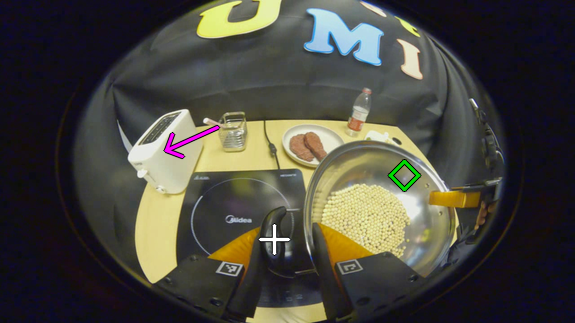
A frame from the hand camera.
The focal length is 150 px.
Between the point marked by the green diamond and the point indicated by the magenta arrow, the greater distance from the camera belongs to the point indicated by the magenta arrow.
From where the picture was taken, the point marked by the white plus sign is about 0.114 m away.
